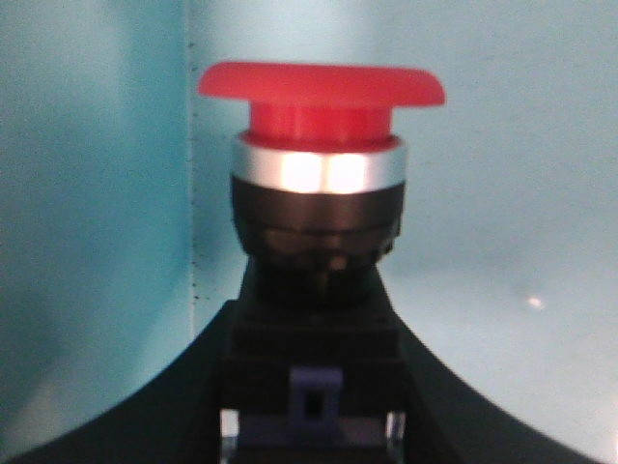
Is pixel (164,257) less than 7 centimetres out from the lens? Yes or no? Answer: no
Tell me if pixel (187,337) is nearer to the camera than 10 centimetres. Yes or no? Answer: no
Which of pixel (109,123) and pixel (530,109) is at the front, depth-wise? Answer: Pixel (109,123) is in front.
